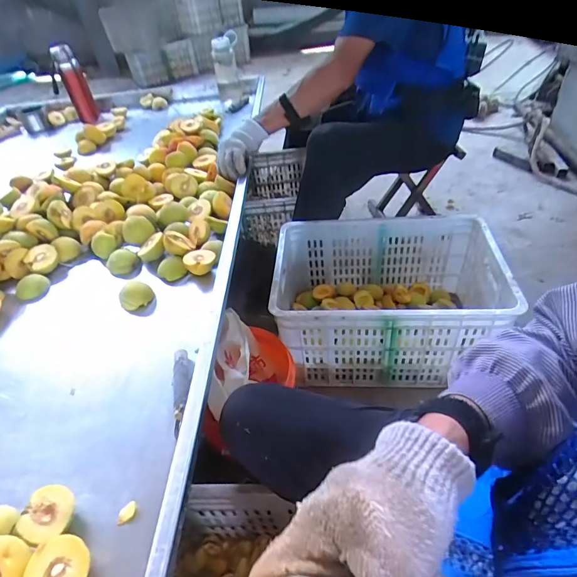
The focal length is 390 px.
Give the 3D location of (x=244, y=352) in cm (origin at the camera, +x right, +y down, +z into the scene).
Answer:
(-8.3, 12.2, 75.0)

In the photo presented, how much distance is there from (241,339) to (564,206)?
1.28m

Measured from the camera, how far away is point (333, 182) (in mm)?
1169

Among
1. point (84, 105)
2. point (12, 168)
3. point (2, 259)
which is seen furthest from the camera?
point (84, 105)

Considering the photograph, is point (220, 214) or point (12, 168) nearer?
point (220, 214)

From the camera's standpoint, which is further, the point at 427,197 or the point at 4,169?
the point at 427,197

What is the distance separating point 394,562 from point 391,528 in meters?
0.01

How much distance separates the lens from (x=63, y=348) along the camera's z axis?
0.66 metres

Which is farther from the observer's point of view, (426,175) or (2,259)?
(426,175)

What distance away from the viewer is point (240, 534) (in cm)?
68.9

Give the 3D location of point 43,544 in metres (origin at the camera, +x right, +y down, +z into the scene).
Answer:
(-0.258, 0.269, 0.412)

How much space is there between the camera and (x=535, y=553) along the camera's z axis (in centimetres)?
20.2

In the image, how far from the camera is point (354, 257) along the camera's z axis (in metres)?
1.13

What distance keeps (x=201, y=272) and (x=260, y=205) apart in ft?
1.61

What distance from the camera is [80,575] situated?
0.40m

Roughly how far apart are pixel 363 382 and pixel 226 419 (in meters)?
0.57

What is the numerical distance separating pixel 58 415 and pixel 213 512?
0.906 feet

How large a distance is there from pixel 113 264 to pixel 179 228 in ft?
0.49

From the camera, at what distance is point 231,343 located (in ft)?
2.60

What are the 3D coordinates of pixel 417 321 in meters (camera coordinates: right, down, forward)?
(0.265, 0.068, 0.805)

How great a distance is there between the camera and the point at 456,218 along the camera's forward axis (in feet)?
3.33

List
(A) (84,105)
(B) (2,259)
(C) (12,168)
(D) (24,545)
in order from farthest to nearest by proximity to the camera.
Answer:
1. (A) (84,105)
2. (C) (12,168)
3. (B) (2,259)
4. (D) (24,545)

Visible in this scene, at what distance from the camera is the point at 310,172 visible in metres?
1.12
